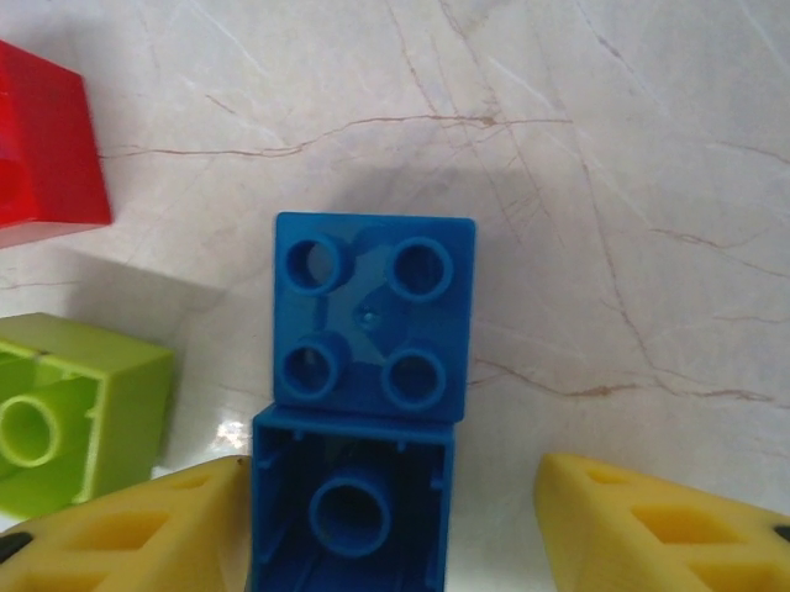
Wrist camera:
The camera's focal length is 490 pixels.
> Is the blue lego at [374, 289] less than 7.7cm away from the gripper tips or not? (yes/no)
Yes.
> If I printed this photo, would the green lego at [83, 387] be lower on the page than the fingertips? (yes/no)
No.
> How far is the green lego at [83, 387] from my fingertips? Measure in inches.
2.4in.
